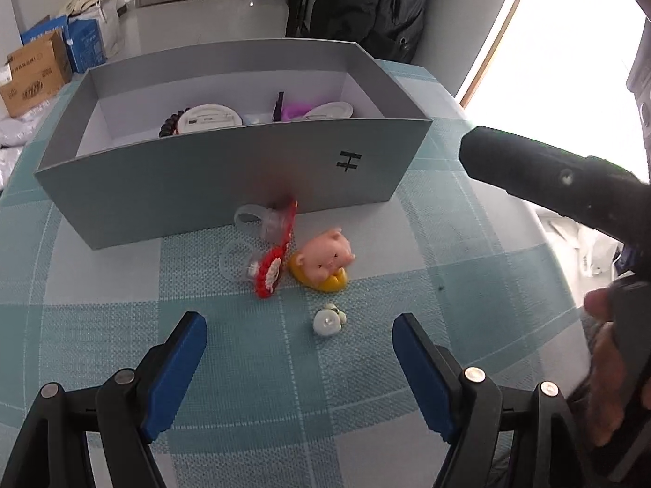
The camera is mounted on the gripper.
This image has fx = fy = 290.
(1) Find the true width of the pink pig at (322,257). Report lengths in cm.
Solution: around 2.6 centimetres
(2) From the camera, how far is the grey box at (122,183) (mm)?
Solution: around 102 millimetres
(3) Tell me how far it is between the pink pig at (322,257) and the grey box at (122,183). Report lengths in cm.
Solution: around 9.1 centimetres
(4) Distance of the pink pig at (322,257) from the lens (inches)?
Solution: around 4.9 inches
